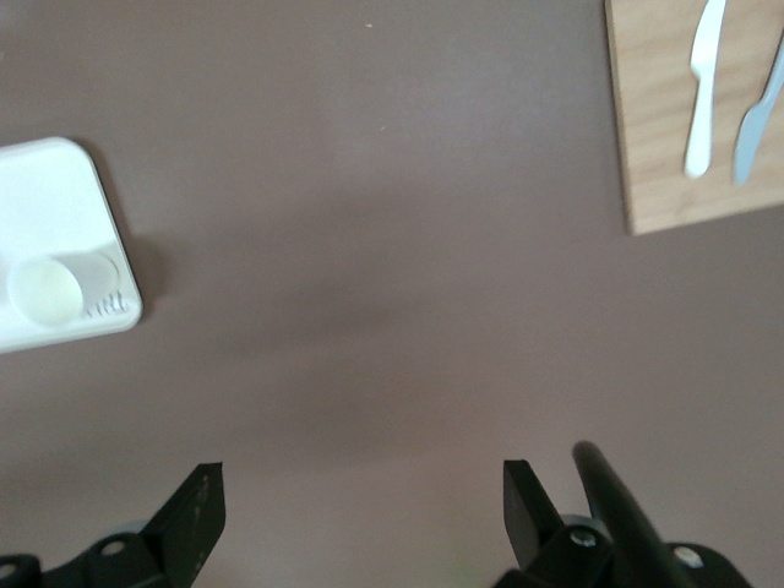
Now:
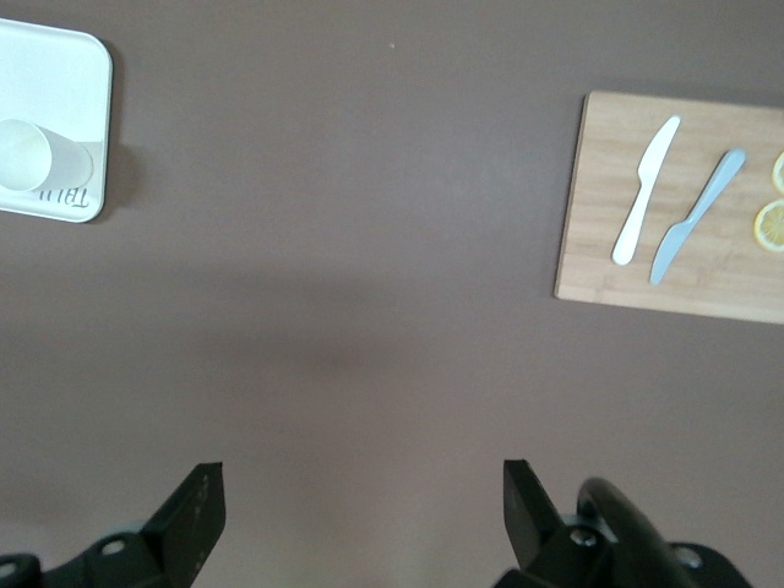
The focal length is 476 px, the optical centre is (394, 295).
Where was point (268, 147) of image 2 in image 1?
[279, 185]
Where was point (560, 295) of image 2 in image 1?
[637, 232]
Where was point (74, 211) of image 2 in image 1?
[119, 318]
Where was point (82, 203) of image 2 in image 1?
[123, 308]
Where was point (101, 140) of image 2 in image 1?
[113, 239]
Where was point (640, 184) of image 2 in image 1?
[697, 78]
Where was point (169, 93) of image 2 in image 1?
[159, 167]
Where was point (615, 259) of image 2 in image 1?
[689, 172]
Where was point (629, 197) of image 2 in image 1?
[687, 98]
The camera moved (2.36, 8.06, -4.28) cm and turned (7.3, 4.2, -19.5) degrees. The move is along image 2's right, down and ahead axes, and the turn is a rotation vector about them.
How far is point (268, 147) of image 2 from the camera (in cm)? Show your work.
Same point in image 1: (279, 185)
Lens distortion: small
Corrected for the turn = (279, 185) rotated by (-7.3, -4.2, 19.5) degrees = (279, 208)
Shift in y = 208 − 147 = 61 px
Pixels from centre = 208 − 295 = -87 px
Depth = (focal length × move down − pixels from centre × move ahead) ÷ shift = (476 × 8.06 − (-87) × (-4.28)) ÷ 61 = (3836.56 − 372.36) ÷ 61 = 3464.2 ÷ 61 = 56.8 cm
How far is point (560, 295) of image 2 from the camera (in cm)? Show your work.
Same point in image 1: (637, 232)
Lens distortion: small
Corrected for the turn = (637, 232) rotated by (-7.3, -4.2, 19.5) degrees = (592, 369)
Shift in y = 369 − 295 = 74 px
Pixels from centre = 369 − 295 = 74 px
Depth = (focal length × move down − pixels from centre × move ahead) ÷ shift = (476 × 8.06 − 74 × (-4.28)) ÷ 74 = (3836.56 − (-316.72)) ÷ 74 = 4153.28 ÷ 74 = 56.1 cm
